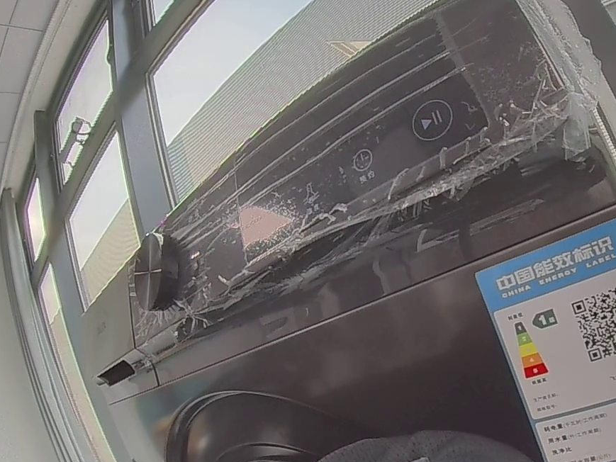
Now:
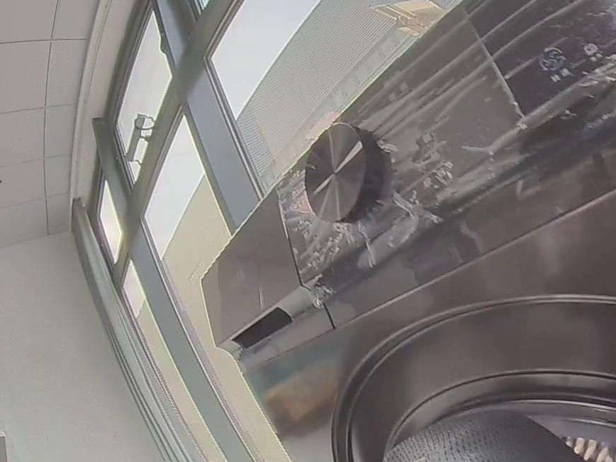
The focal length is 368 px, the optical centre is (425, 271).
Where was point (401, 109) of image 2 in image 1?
[193, 231]
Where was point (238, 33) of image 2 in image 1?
[181, 58]
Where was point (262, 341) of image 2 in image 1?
[117, 383]
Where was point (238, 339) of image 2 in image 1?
[102, 377]
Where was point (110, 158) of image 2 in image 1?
[45, 154]
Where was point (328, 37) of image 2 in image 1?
[259, 80]
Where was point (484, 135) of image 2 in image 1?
[228, 271]
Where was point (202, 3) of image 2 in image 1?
[154, 20]
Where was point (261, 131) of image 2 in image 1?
[187, 159]
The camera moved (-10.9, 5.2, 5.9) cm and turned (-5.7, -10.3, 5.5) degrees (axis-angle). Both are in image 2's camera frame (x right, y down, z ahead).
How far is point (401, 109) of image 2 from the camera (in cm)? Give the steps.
In image 1: (193, 231)
Lens distortion: too large to triangulate
Estimated depth ≈ 19.5 cm
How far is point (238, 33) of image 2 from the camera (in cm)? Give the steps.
In image 1: (181, 58)
Lens distortion: too large to triangulate
Estimated depth ≈ 125.9 cm
